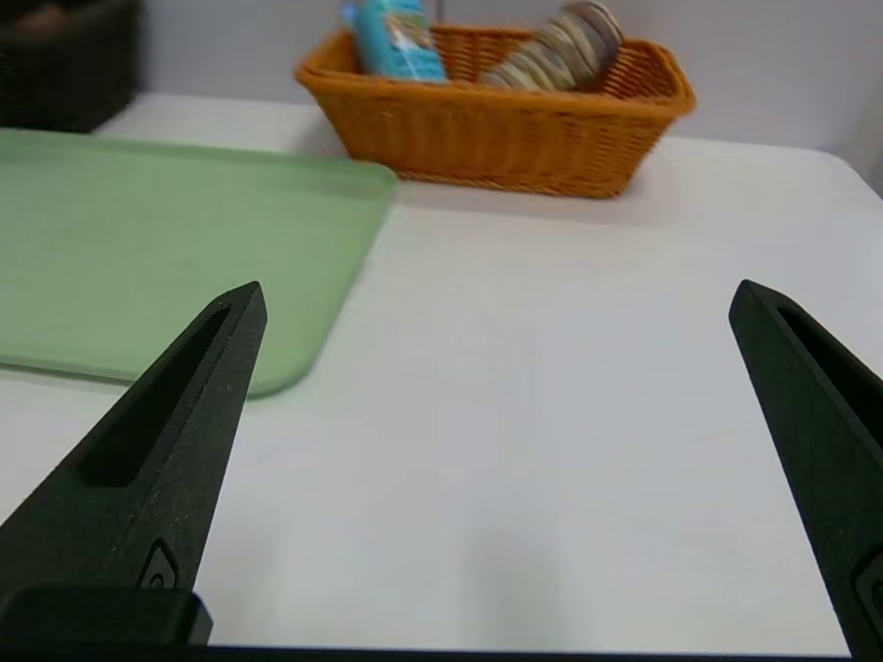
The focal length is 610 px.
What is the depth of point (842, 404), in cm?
9.2
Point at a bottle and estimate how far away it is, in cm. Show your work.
Pixel: (402, 44)
Edge pixels: (358, 45), (428, 22)
Span in the image = sqrt((428 - 358)^2 + (45 - 22)^2) = 74 px
True span ≈ 6.1 cm
Distance = focal length * true span / span in the image = 610 * 6.1 / 74 = 50.3 cm
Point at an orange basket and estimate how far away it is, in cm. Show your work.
Pixel: (461, 132)
Edge pixels: (312, 93), (671, 123)
Span in the image = sqrt((671 - 312)^2 + (123 - 93)^2) = 360 px
True span ≈ 25.5 cm
Distance = focal length * true span / span in the image = 610 * 25.5 / 360 = 43.2 cm
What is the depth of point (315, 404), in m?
0.295
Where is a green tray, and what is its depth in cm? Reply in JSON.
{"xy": [39, 249], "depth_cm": 39.1}
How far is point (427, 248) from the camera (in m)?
0.421
